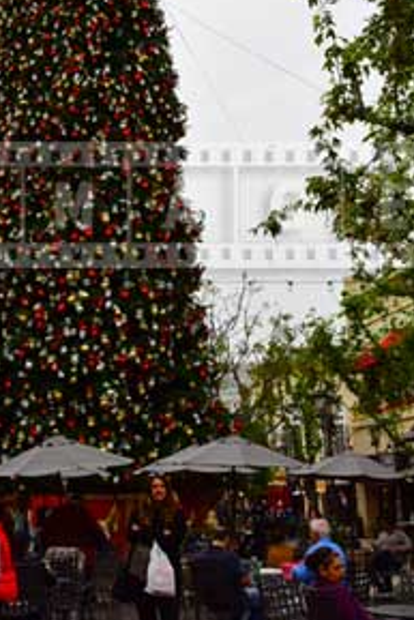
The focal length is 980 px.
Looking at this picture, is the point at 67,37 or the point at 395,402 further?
the point at 395,402

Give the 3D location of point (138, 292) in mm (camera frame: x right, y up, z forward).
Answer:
(-1472, 372, 21103)

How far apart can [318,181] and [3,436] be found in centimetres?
948

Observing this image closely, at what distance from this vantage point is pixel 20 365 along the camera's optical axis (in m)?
20.2

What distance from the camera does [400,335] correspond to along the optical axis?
2810cm

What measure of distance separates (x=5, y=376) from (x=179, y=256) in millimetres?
4590

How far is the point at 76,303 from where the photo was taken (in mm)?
20388

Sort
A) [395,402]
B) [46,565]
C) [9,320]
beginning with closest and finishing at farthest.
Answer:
[46,565], [9,320], [395,402]

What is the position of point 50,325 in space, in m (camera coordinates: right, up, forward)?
(-3.24, -0.31, 20.32)

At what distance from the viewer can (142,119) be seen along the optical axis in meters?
22.0

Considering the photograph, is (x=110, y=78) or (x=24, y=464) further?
(x=110, y=78)

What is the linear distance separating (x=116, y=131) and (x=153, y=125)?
109 centimetres

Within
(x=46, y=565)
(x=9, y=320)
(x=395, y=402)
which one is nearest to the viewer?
(x=46, y=565)

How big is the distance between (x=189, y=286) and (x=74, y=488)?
5.19 metres

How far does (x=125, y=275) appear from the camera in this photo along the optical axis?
2109 centimetres

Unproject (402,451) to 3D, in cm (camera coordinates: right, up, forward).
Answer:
(648, -466, 3423)

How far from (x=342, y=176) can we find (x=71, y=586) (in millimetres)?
6741

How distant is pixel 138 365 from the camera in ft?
67.4

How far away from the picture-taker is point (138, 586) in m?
9.23

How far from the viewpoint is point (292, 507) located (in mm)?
52951

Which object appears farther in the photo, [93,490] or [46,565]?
[93,490]

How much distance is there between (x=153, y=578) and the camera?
29.6 ft

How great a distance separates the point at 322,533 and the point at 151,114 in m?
11.8
